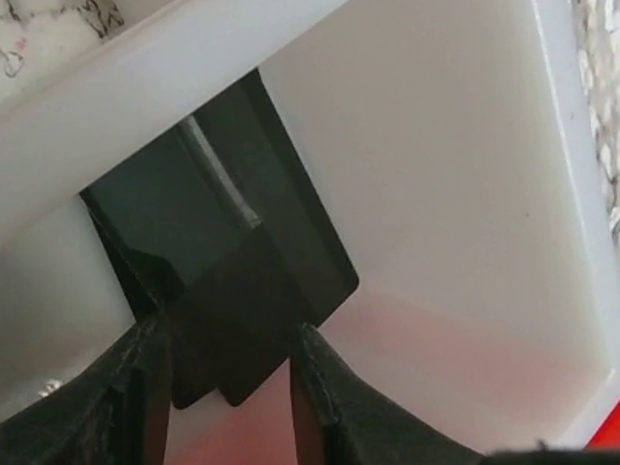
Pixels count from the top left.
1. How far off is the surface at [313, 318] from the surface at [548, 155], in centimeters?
9.0 centimeters
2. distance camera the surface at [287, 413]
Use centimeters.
17.8 centimeters
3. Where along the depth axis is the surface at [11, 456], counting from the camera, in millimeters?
72 millimeters
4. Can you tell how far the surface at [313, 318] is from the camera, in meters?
0.193 meters
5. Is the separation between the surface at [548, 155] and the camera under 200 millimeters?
Yes
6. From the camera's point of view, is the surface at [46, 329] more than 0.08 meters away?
Yes
